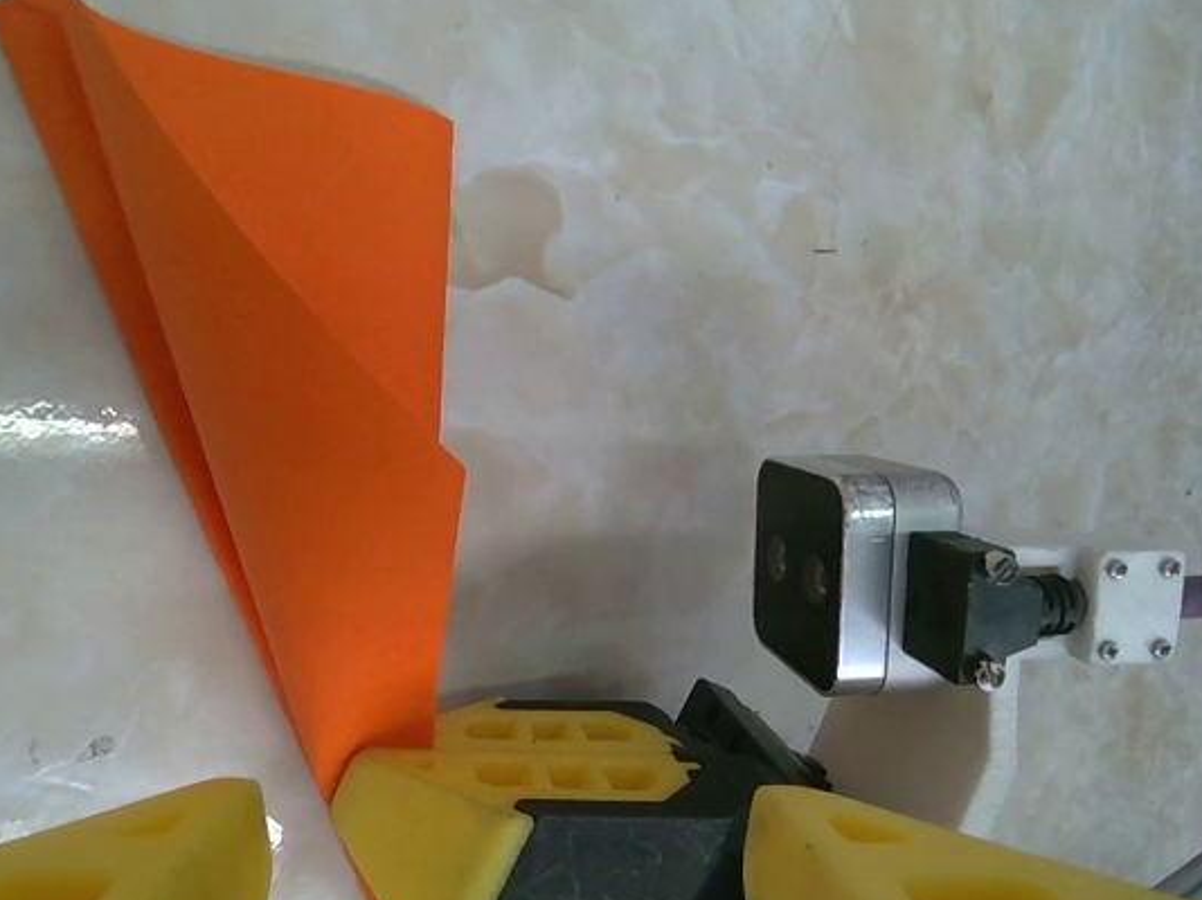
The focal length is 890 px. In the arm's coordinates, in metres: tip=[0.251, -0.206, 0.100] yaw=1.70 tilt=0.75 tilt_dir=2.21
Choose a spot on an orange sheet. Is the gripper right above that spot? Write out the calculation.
Orange sheet: at (259, 208)
Where the gripper would land: (206, 647)
Error right in the image: about 0.011 m
Error up in the image: about 0.079 m
Image right, in the arm's axes = (cos(yaw), sin(yaw)) = (cos(1.70), sin(1.70)) = (-0.129, 0.992)
Image up, in the arm's axes = (-sin(yaw), cos(yaw)) = (-0.992, -0.129)
Move = error right * image right + error up * image up = 0.011 * (-0.129, 0.992) + 0.079 * (-0.992, -0.129) = (-0.080, 0.001) m
New position = tip + move = (0.251, -0.206) + (-0.080, 0.001) = (0.171, -0.205) m
Length of the move = sqrt((-0.080)^2 + 0.001^2) = 0.080 m
Lined up (within 0.02 m)? 0.080 >= 0.02, so no
